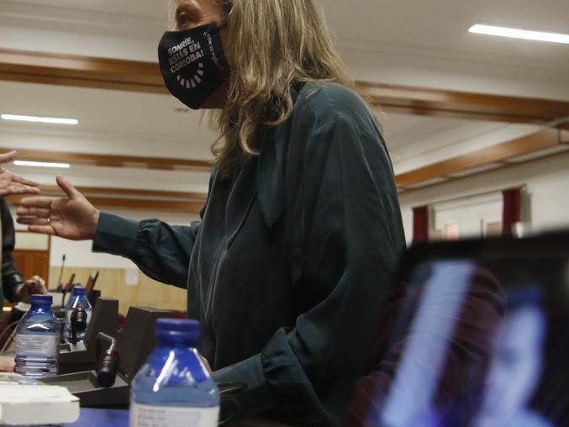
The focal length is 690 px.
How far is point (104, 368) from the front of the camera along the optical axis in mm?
950

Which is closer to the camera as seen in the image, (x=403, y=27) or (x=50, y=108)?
(x=403, y=27)

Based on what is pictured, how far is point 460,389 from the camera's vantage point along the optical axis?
1.59ft

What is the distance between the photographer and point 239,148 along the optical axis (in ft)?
4.25

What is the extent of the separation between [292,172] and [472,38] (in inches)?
212

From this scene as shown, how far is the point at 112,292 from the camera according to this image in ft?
47.0

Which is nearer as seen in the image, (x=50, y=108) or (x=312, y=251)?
(x=312, y=251)

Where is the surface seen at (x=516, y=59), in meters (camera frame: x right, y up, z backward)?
(2.11, 1.42, -6.64)

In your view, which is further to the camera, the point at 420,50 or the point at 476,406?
the point at 420,50

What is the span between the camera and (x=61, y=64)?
214 inches

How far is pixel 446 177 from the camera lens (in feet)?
32.5

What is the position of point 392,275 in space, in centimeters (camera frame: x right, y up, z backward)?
(8, -5, -56)

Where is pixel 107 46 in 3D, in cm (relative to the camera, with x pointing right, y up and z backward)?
(-148, 140, -565)

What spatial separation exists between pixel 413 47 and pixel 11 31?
3.48 metres

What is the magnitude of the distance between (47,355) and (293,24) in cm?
95

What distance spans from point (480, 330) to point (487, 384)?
0.13 feet

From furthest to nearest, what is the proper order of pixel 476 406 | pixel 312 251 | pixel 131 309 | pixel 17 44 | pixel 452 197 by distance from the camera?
pixel 452 197 → pixel 17 44 → pixel 131 309 → pixel 312 251 → pixel 476 406

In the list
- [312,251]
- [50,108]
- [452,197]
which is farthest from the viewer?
[452,197]

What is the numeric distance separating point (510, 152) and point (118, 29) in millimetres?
4710

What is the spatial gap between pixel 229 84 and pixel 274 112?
0.20m

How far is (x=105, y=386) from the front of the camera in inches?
37.7

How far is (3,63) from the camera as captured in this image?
209 inches

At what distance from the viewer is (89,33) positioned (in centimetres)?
561
